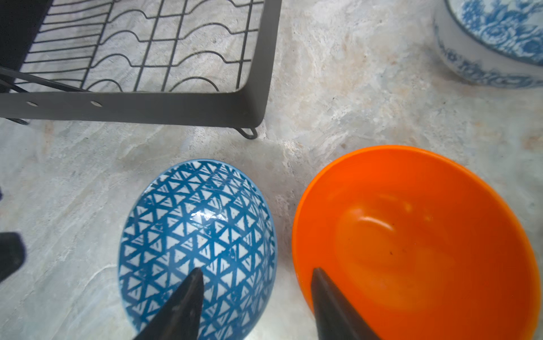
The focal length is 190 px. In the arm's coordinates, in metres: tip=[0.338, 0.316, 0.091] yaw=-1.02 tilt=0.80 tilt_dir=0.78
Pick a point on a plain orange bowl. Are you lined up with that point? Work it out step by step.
Plain orange bowl: pixel (417, 241)
Going straight down, the gripper lands at: (264, 269)
Offset right in the picture ~ 0.105 m
Offset up in the picture ~ 0.015 m
Picture right, in the arm's axes = (cos(yaw), sin(yaw)) = (cos(-1.02), sin(-1.02)) = (0.523, -0.852)
Picture up, in the arm's axes = (-sin(yaw), cos(yaw)) = (0.852, 0.523)
Move = offset right * picture right + offset up * picture up = 0.105 * (0.523, -0.852) + 0.015 * (0.852, 0.523) = (0.068, -0.082) m
Goal = tip + move = (0.338, 0.316) + (0.068, -0.082) = (0.406, 0.234) m
Length of the move = sqrt(0.068**2 + (-0.082)**2) = 0.107 m
Lined up (within 0.02 m)? 0.107 >= 0.02, so no
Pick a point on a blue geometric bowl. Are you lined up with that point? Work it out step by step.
Blue geometric bowl: pixel (200, 221)
Going straight down, the gripper lands at: (264, 269)
Offset right in the picture ~ -0.067 m
Offset up in the picture ~ 0.032 m
Picture right, in the arm's axes = (cos(yaw), sin(yaw)) = (cos(-1.02), sin(-1.02)) = (0.523, -0.852)
Picture up, in the arm's axes = (-sin(yaw), cos(yaw)) = (0.852, 0.523)
Move = offset right * picture right + offset up * picture up = -0.067 * (0.523, -0.852) + 0.032 * (0.852, 0.523) = (-0.008, 0.074) m
Goal = tip + move = (0.338, 0.316) + (-0.008, 0.074) = (0.330, 0.390) m
Length of the move = sqrt((-0.008)**2 + 0.074**2) = 0.074 m
Lined up (within 0.02 m)? 0.074 >= 0.02, so no
